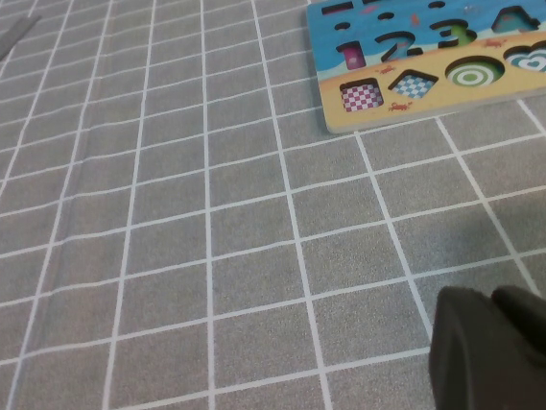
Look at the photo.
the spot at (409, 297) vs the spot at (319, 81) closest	the spot at (409, 297)
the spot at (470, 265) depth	10.6 inches
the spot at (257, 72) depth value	17.4 inches
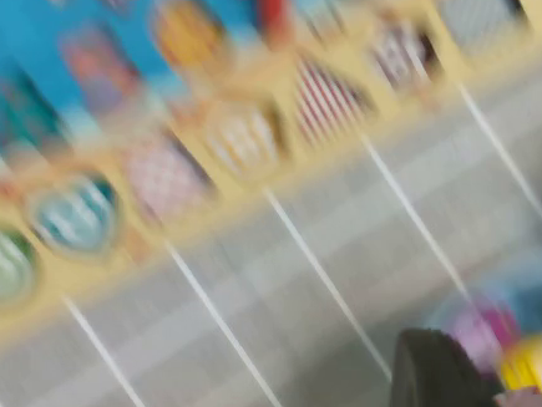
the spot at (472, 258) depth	13.3 inches
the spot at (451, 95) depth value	13.5 inches
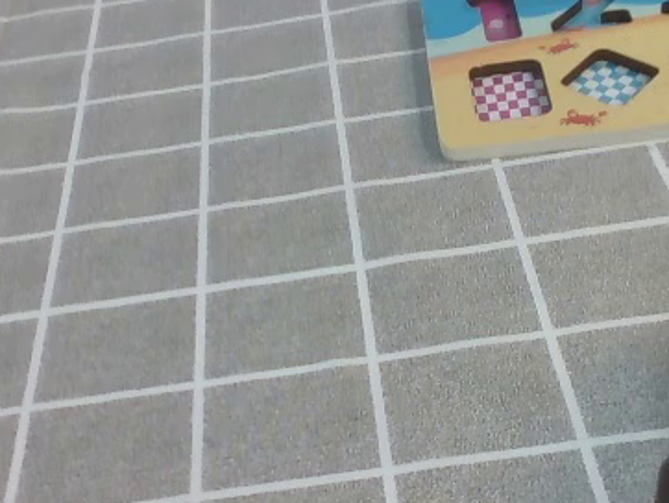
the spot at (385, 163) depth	14.6 inches
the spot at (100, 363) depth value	12.5 inches
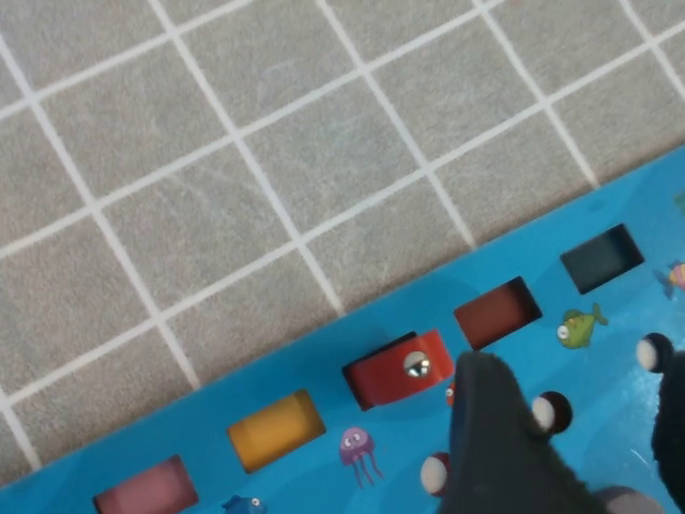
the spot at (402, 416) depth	7.5 inches
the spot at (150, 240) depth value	7.8 inches
